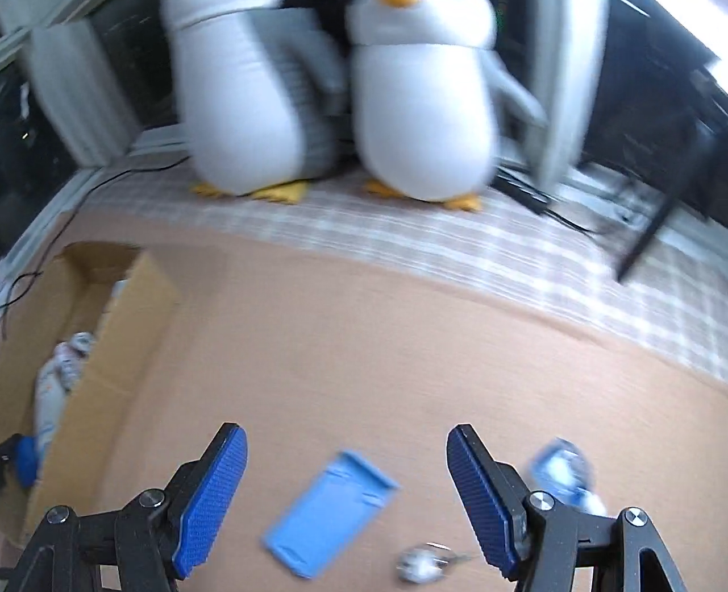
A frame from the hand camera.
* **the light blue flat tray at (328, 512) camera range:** 16.9 centimeters.
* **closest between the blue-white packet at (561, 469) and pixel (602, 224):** The blue-white packet at (561, 469).
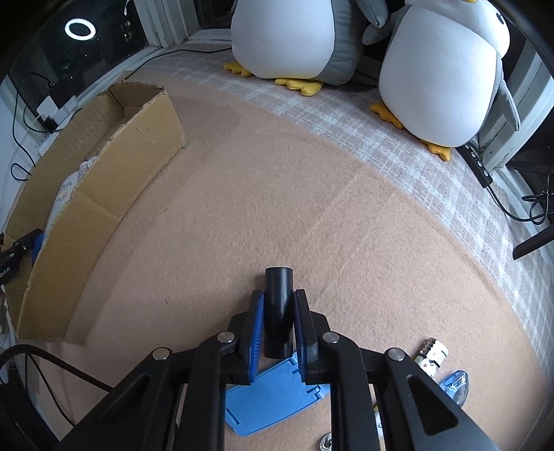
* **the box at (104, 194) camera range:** 11.9 centimeters.
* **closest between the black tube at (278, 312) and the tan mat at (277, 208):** The black tube.
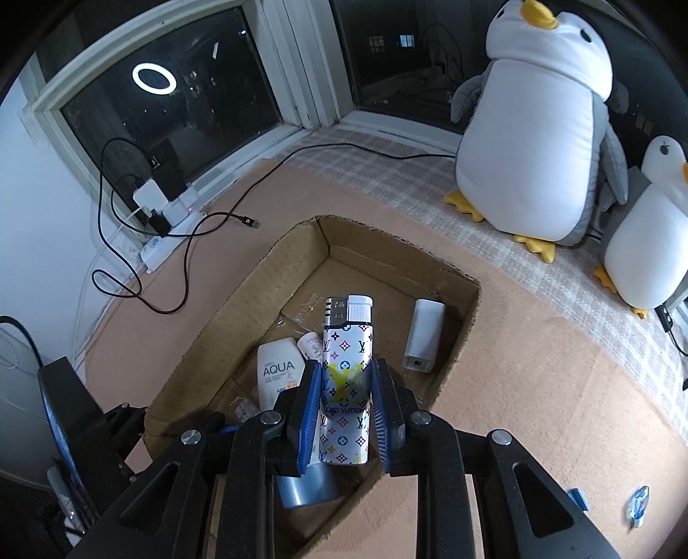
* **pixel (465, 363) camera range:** 20.5 centimeters.
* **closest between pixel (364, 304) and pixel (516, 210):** Pixel (364, 304).
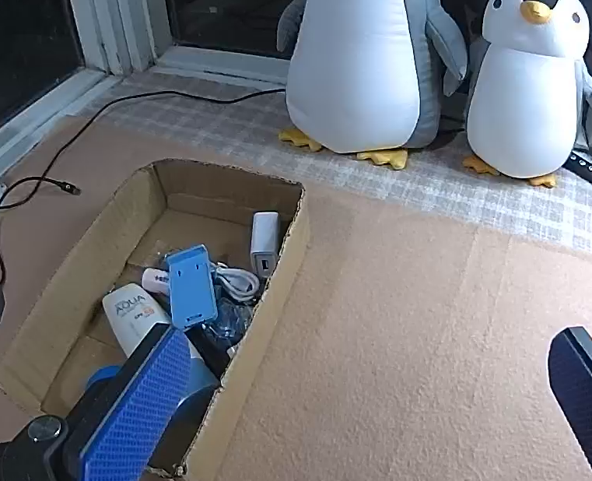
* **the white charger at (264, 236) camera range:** 39.3 centimeters.
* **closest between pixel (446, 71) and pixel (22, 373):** Pixel (22, 373).
